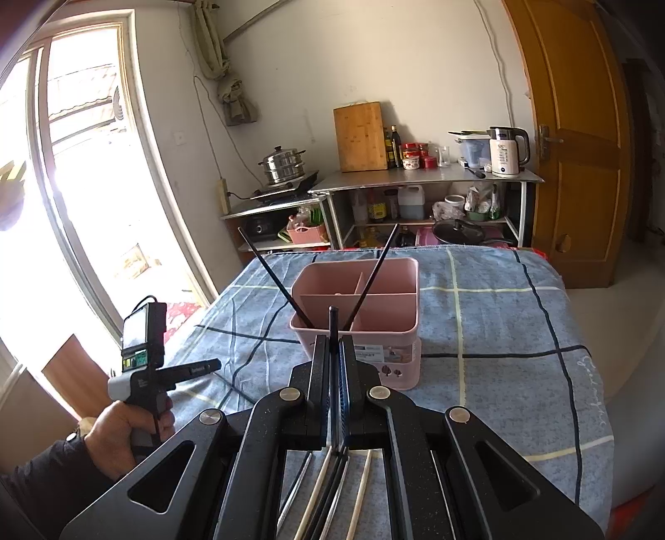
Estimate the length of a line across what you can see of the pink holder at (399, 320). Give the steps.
Physical size ≈ 15.4 cm
Edges: (290, 327), (419, 323)
Size in pixels = √((419 − 290)² + (327 − 323)²) = 129 px
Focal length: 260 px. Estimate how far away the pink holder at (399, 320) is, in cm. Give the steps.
Depth = focal length × physical size ÷ size in pixels = 260 × 15.4 ÷ 129 = 31.0 cm
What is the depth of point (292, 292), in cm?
31.1
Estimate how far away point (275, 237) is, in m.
1.62
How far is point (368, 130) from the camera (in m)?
1.36
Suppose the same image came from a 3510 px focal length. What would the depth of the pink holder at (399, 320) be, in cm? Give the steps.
Depth = focal length × physical size ÷ size in pixels = 3510 × 15.4 ÷ 129 = 419.0 cm
